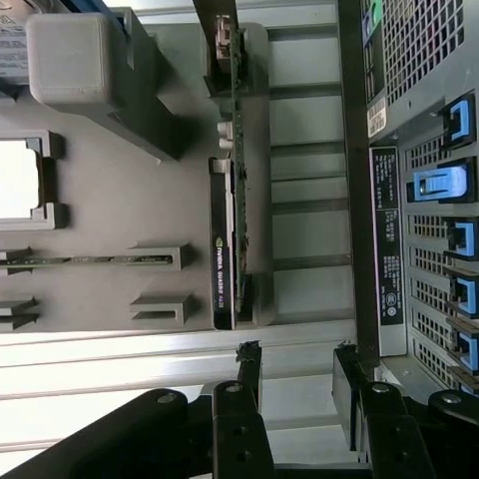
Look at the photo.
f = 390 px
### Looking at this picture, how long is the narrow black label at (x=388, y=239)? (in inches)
It measures roughly 5 in.

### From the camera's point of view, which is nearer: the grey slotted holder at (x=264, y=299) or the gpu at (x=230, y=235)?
Closer: the gpu

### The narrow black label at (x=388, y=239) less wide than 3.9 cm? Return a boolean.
true

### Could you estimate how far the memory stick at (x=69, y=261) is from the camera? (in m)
Depth: 0.26 m.

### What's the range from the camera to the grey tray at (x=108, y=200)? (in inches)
The depth is 11 in.

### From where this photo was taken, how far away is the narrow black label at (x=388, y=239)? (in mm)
264 mm, roughly.

